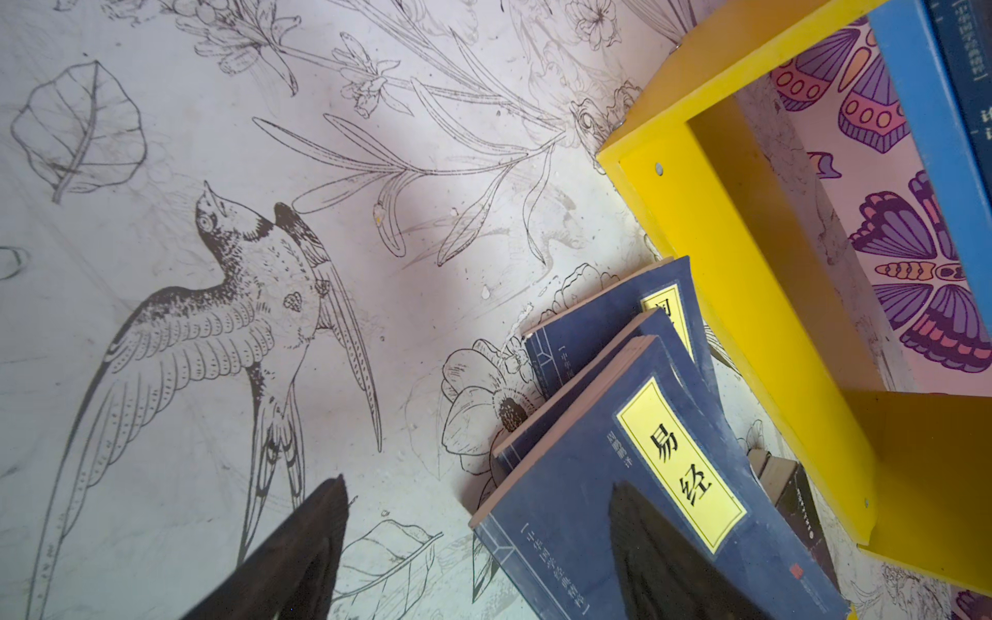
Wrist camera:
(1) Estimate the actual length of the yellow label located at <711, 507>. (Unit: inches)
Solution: 3.5 in
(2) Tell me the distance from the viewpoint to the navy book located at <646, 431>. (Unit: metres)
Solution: 0.187 m
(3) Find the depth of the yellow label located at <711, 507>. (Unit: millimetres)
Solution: 192 mm
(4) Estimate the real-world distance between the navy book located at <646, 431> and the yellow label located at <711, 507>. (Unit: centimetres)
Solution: 5.6 cm
